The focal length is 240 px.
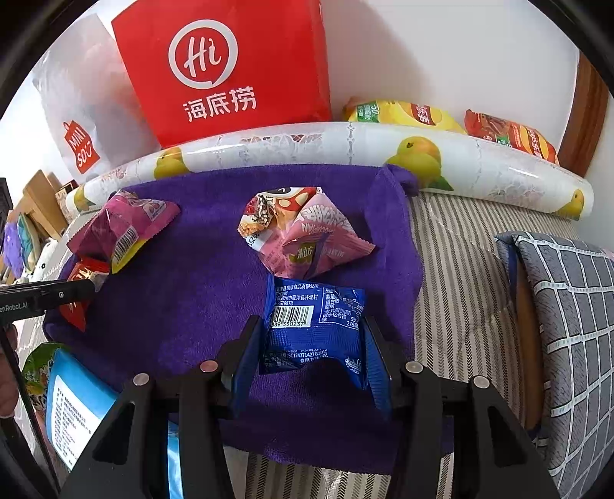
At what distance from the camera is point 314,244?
0.458ft

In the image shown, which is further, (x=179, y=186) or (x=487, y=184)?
(x=179, y=186)

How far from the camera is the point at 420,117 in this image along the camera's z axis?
0.223 metres

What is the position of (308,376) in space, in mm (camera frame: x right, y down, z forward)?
(-2, 66, 124)

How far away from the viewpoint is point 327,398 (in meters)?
0.115

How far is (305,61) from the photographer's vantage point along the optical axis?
0.526 ft

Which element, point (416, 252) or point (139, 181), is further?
point (139, 181)

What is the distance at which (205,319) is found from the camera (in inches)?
6.08

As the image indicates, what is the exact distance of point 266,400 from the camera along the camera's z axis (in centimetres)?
11.7

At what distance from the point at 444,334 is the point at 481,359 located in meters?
0.035

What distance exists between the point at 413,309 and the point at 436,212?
0.425ft

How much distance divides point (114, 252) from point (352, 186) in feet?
0.733

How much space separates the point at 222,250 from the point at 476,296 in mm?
210

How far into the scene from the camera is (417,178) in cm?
18.3

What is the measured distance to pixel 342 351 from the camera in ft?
0.313

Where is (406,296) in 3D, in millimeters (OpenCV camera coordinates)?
(52, 19, 122)

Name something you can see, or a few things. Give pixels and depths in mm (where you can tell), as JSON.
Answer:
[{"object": "fruit-print roll", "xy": [345, 154], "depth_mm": 184}, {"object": "pink crumpled snack bag", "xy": [303, 234], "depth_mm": 129}, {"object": "blue snack packet", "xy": [315, 326], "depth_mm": 103}, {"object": "magenta bag", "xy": [123, 227], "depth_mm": 167}, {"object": "grey checked cushion", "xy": [568, 307]}, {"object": "red Hi paper bag", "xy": [226, 69], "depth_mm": 165}]

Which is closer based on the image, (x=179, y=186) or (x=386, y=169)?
(x=386, y=169)
